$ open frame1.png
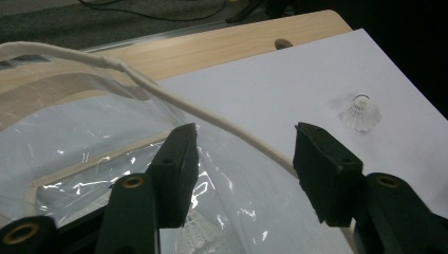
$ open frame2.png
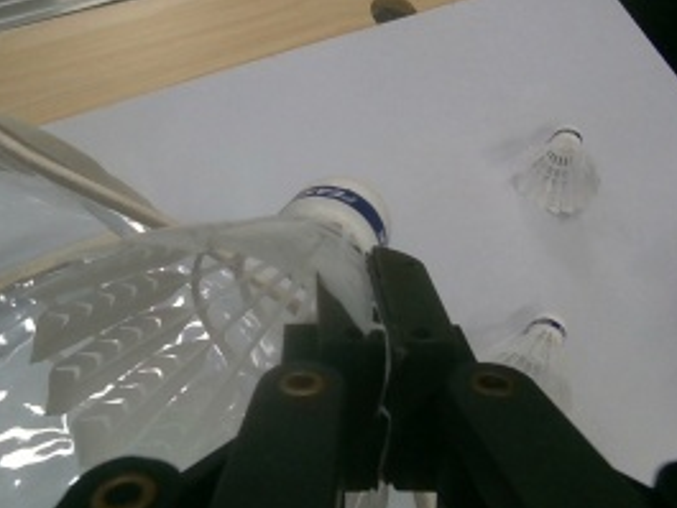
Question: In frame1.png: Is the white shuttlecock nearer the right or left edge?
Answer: right

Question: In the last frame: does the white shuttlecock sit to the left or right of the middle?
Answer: right

